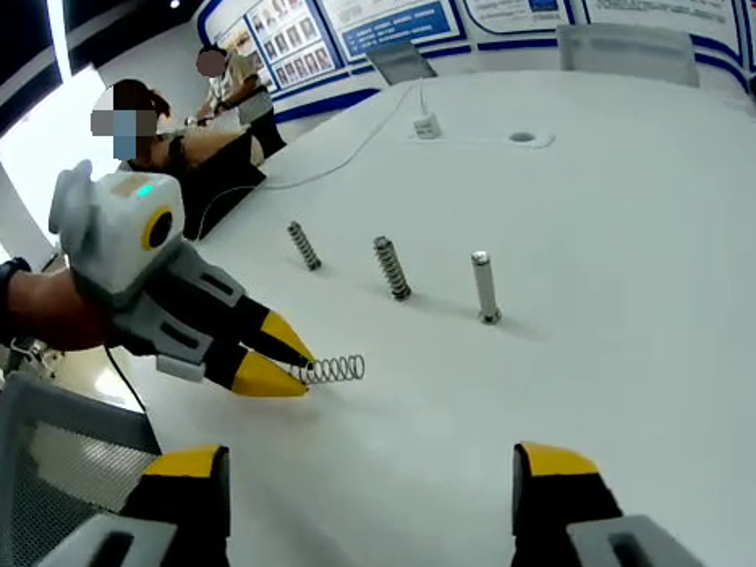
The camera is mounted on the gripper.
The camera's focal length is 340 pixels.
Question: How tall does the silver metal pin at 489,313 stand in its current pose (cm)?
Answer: About 6cm

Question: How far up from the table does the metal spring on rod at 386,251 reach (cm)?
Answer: About 6cm

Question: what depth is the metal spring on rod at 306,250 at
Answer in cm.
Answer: About 35cm

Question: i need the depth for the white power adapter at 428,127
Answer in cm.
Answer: About 52cm

